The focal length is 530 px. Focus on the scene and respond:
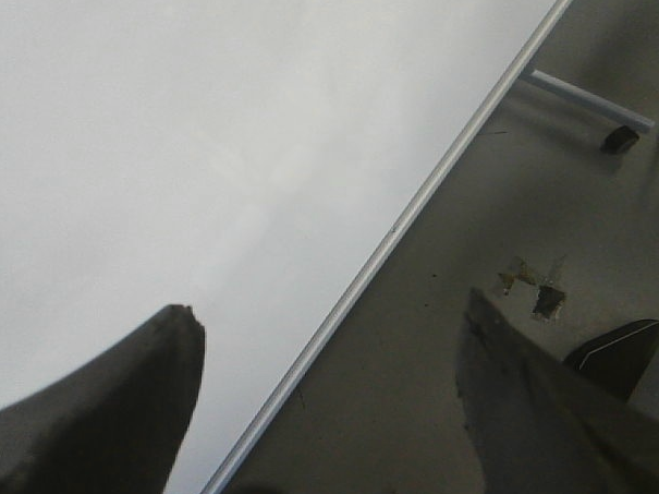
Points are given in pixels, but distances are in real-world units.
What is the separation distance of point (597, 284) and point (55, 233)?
1016 mm

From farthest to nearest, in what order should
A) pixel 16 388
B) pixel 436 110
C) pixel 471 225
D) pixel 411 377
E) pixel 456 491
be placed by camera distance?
pixel 471 225 > pixel 411 377 > pixel 456 491 > pixel 436 110 > pixel 16 388

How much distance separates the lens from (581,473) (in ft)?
0.242

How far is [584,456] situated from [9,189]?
1.079ft

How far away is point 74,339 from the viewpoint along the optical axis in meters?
0.356

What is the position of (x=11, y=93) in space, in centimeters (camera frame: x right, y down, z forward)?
(-17.8, -8.6, 29.8)

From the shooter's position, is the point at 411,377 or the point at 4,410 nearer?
the point at 4,410

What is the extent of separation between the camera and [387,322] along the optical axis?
1.119 m

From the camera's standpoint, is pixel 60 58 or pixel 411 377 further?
pixel 411 377

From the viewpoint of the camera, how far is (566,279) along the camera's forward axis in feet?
3.541

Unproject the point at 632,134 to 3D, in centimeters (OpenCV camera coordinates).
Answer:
(63.0, -23.4, 111.1)

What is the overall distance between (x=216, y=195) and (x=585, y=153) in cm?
101.3

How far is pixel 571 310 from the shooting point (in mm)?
1059

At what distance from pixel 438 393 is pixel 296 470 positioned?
0.310m

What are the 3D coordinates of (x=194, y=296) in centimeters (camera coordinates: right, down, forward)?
(-10.0, 3.6, 39.8)

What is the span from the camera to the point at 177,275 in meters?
0.386

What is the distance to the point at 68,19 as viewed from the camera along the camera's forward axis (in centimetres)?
30.4

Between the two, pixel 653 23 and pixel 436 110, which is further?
pixel 653 23

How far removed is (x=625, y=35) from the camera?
3.989 feet

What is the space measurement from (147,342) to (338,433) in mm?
1029

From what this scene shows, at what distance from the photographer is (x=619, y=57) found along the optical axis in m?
1.201

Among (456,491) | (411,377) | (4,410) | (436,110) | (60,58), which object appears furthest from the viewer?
(411,377)

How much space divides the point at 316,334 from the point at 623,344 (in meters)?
0.681
